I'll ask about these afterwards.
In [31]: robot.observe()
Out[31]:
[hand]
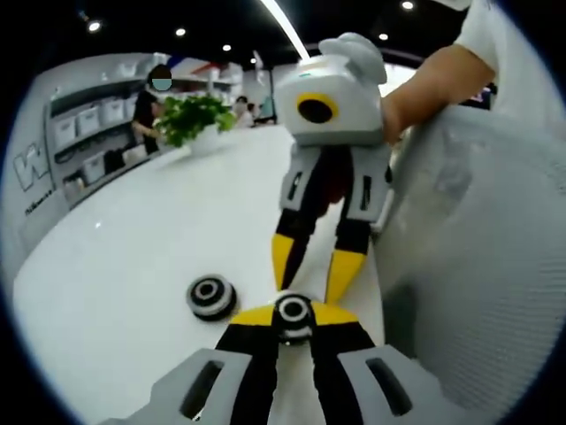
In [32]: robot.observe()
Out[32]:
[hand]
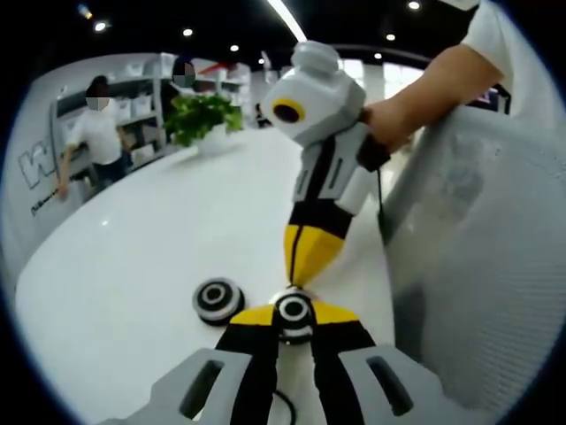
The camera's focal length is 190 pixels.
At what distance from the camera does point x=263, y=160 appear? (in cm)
54.7
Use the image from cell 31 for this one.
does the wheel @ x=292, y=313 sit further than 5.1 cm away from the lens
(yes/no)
yes
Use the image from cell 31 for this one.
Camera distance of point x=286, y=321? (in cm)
11.4
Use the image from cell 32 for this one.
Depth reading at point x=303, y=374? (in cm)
9.4
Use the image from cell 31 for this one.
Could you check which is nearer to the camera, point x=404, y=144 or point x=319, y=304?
point x=319, y=304
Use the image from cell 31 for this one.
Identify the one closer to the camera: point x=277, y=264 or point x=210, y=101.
point x=277, y=264
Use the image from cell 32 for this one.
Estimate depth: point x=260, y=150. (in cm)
68.7
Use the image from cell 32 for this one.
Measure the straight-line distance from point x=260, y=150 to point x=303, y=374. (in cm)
70.5
